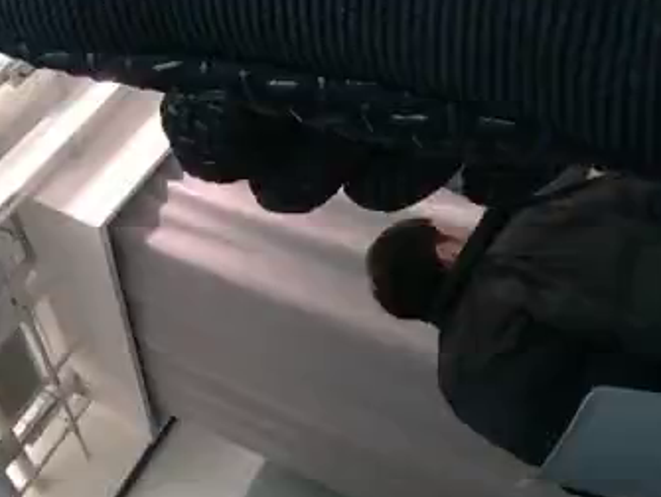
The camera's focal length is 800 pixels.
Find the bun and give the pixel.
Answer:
not in view
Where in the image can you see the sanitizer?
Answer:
no sanitizer visible
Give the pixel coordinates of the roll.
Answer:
no roll in this image
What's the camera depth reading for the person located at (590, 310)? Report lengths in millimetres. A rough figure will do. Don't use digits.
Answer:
nine hundred fifty millimetres
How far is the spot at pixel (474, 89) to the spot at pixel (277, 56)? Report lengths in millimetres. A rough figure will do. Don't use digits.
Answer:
eighteen millimetres
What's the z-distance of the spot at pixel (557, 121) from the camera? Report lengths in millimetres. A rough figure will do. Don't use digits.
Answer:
sixty-seven millimetres
